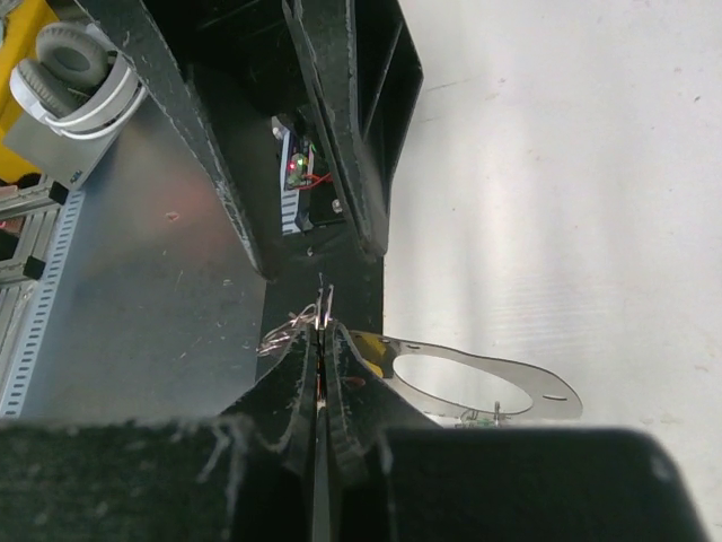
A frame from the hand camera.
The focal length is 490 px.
Estimate the extra distance from the camera to pixel x=448, y=309 compared with pixel x=267, y=253. -> Approximately 25.4 cm.
Okay, pixel x=649, y=232 versus pixel x=535, y=28: which one's closer to the camera? -> Pixel x=649, y=232.
Give me the depth of pixel x=311, y=223. -> Approximately 51.2 cm.
Please verify whether the lens is less than 20 cm from pixel x=646, y=162. -> No.
